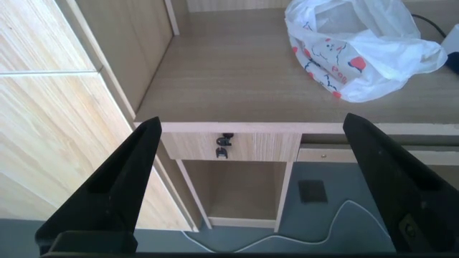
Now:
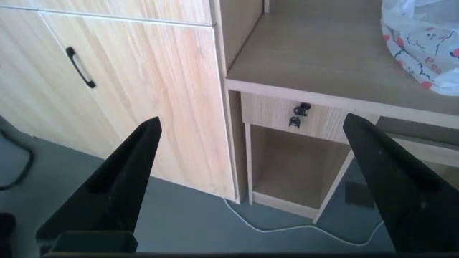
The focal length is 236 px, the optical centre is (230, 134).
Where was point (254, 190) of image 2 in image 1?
[209, 216]
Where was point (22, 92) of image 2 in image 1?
out of view
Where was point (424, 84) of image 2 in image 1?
[335, 93]
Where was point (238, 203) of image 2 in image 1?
[197, 231]
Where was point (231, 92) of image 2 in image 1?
hidden
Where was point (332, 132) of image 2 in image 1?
[263, 154]
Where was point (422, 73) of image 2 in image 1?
[330, 85]
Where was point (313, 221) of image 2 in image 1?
[275, 230]
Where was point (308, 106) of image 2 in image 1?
[231, 135]
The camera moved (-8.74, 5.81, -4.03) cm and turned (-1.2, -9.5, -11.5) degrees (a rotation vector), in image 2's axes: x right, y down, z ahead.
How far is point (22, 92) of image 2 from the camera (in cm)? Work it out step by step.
Match in image 1: out of view, so can't triangulate
Depth: about 88.2 cm
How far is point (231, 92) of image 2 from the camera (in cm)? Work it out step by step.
Match in image 1: hidden, so can't triangulate
Depth: about 55.8 cm
